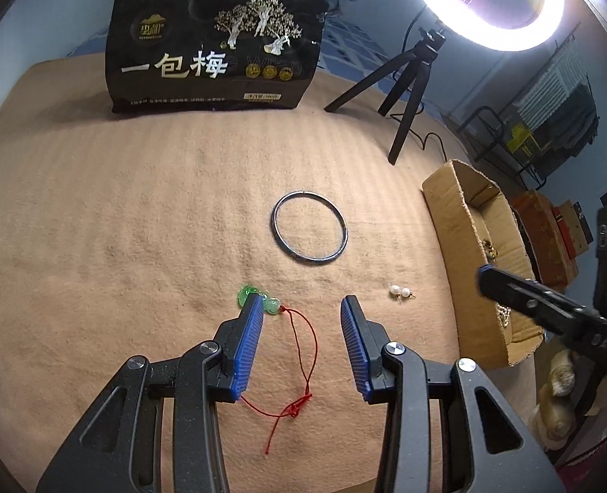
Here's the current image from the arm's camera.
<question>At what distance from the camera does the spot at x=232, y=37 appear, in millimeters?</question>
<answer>180 mm</answer>
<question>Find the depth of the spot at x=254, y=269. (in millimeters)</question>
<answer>183 mm</answer>
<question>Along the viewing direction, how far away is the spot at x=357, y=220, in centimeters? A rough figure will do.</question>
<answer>24 cm</answer>
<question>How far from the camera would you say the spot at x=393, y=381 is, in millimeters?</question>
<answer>67 mm</answer>
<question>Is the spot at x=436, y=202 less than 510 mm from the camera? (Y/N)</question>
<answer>Y</answer>
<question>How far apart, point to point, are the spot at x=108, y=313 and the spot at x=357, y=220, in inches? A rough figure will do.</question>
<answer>9 in</answer>
